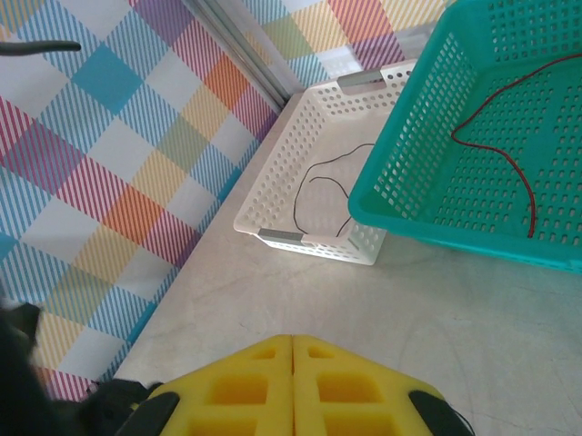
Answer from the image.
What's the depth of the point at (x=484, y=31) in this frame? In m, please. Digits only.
0.463
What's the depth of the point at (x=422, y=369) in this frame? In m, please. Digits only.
0.351
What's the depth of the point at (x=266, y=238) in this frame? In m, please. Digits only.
0.473
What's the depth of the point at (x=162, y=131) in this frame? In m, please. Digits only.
0.699
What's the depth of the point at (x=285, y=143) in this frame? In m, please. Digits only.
0.589
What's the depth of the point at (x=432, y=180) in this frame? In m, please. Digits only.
0.444
